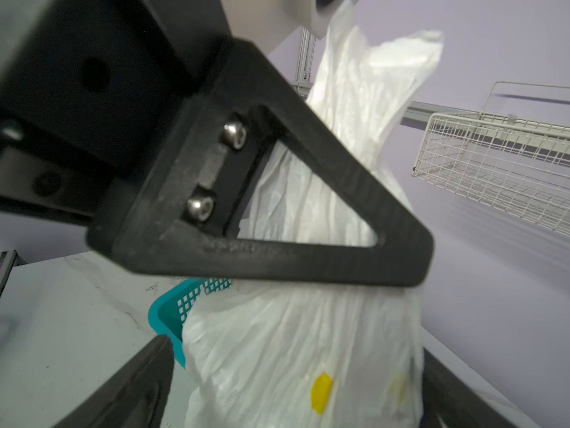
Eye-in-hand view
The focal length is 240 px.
If I'm looking through this camera, how far away is the spot at 480,24? Report lengths in millimeters. Just the number.
Answer:
386
Of the spot at 64,62 and the spot at 347,46, which is a longer way from the camera?
Answer:
spot at 347,46
Pick the farther one: the spot at 488,249 or the spot at 72,353.
Answer:
spot at 488,249
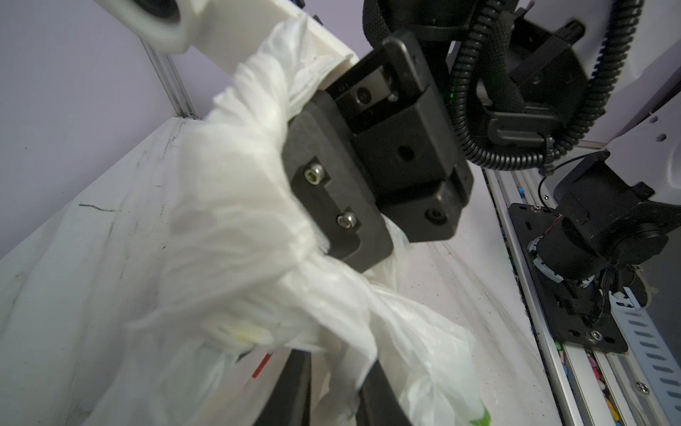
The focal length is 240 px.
If I'm looking through this camera, how far away is the spot at 434,170? Report lengths in millimeters. Just the number.
Answer:
83
Of the spot at 116,156 and the spot at 298,396, which is a longer way from the camera?
Answer:
spot at 116,156
Pick the farther one: the spot at 354,329 or the spot at 609,180.
Answer:
spot at 609,180
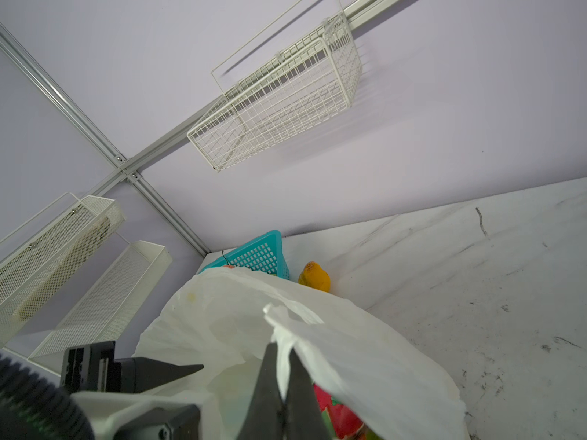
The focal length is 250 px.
If I'm looking through this camera, how far away is the spot at 28,18? Report lengths in millimeters. Just the number.
Answer:
523
Of the spot at 177,145 and the spot at 539,421, which is a longer way from the camera?
Answer:
spot at 177,145
Pick the farther one: the spot at 271,106 or the spot at 300,243.
Answer:
spot at 300,243
